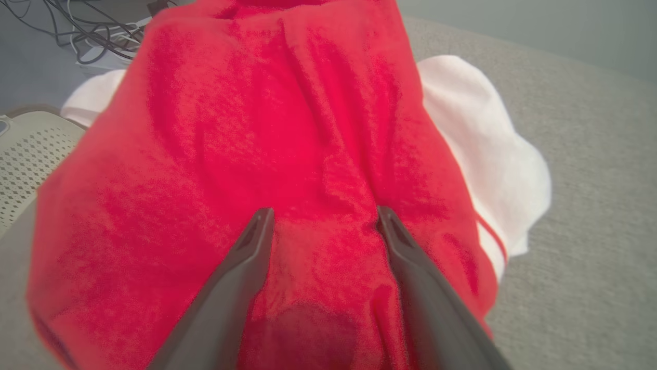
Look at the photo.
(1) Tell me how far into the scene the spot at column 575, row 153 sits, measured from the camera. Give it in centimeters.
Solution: around 15 centimeters
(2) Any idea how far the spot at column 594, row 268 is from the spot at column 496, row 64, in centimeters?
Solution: around 17 centimeters
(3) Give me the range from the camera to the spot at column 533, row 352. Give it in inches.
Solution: around 4 inches
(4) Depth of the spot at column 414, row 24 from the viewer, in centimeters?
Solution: around 24 centimeters
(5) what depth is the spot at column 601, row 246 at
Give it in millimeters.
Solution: around 120 millimeters
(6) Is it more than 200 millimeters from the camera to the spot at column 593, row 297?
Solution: no
